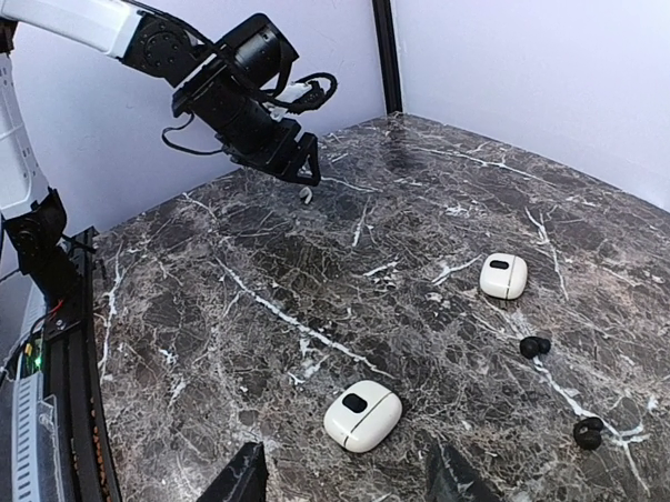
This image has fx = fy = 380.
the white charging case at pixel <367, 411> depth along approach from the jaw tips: 11.9 centimetres
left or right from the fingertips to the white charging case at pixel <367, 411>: Right
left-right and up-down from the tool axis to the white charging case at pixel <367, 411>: Right by 1.4 centimetres / down by 10.8 centimetres
